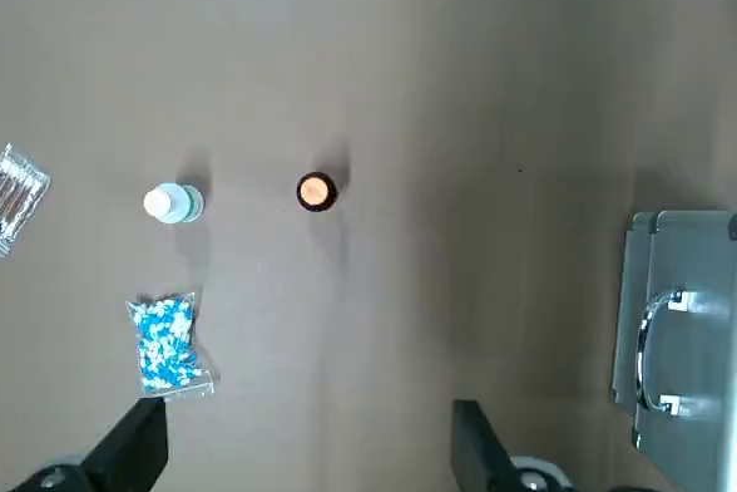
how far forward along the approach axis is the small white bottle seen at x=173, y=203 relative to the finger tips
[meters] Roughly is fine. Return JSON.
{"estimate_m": 0.39}
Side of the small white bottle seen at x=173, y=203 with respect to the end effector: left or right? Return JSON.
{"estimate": "left"}
